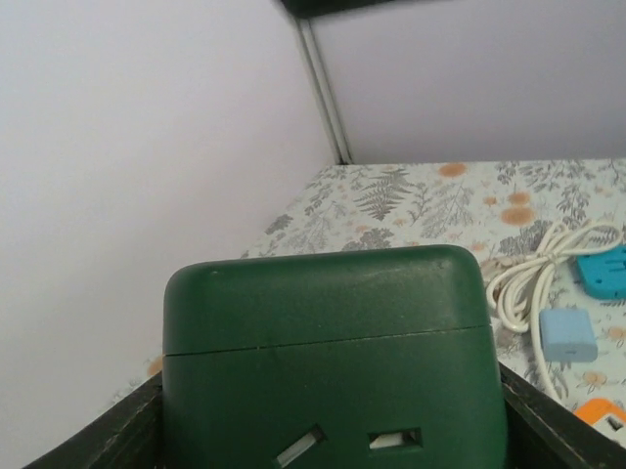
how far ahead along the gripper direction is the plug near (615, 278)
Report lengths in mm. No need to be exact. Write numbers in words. Two hundred ninety-three millimetres.
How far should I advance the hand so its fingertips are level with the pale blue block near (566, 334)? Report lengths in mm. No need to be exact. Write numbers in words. Two hundred thirty-two millimetres.
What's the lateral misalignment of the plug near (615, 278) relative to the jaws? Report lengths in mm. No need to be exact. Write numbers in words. Two hundred eighty-one millimetres to the right.
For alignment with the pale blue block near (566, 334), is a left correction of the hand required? No.
